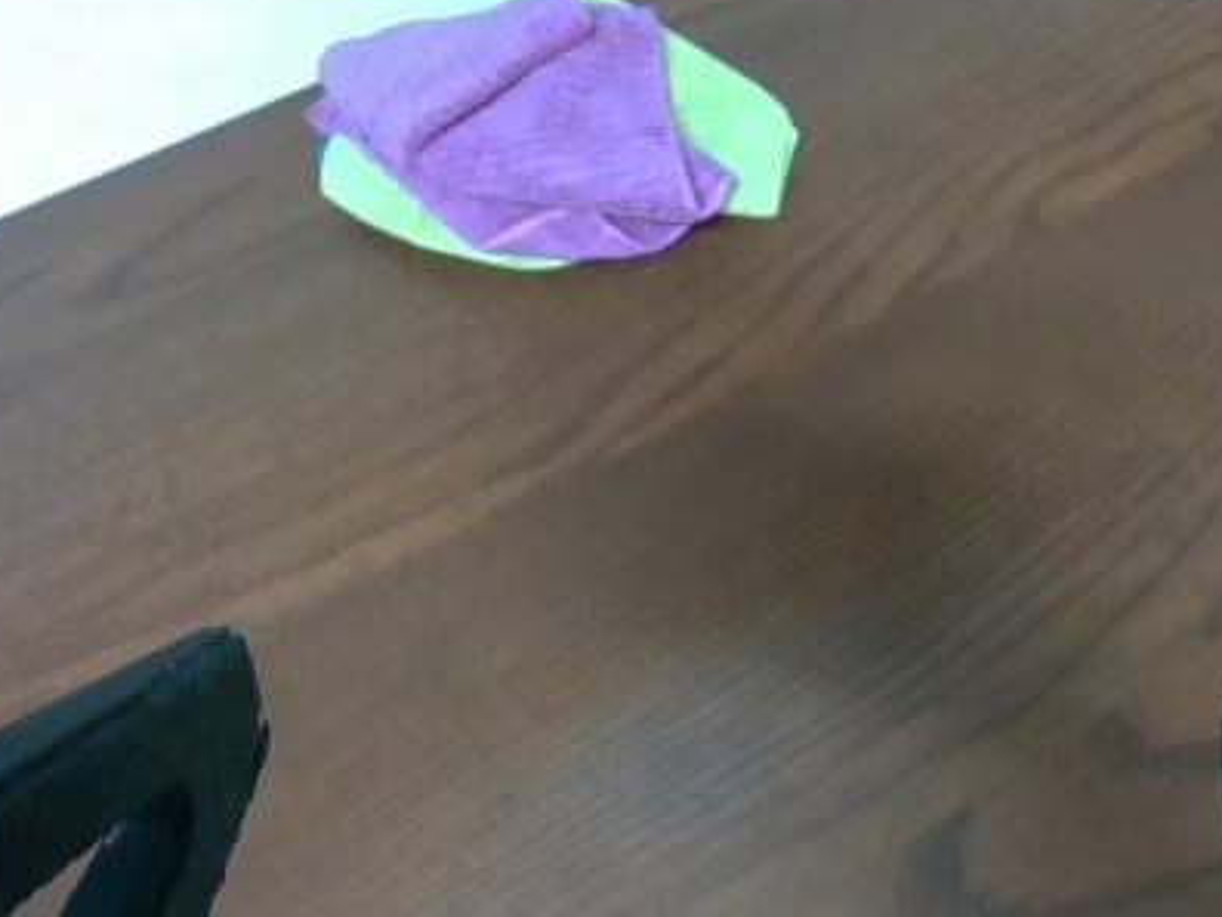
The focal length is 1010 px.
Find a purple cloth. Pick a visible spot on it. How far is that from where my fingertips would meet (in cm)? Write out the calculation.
Where the fingertips would meet: pixel (732, 724), depth ≈ 9.5 cm
Purple cloth: pixel (507, 109), depth ≈ 45.2 cm
Forward = object depth − fingertip depth = 45.2 − 9.5 = 35.7 cm
Right of the fingertips ≈ -10.2 cm
Down from the fingertips ≈ -14.6 cm
Distance = √(forward² + right² + down²) = √(35.7² + (-10.2)² + (-14.6)²) = 39.9 cm
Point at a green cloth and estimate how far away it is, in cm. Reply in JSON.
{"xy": [732, 118], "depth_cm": 48.5}
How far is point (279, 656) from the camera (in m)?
0.377
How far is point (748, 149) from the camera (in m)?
0.479
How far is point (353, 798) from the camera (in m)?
0.340
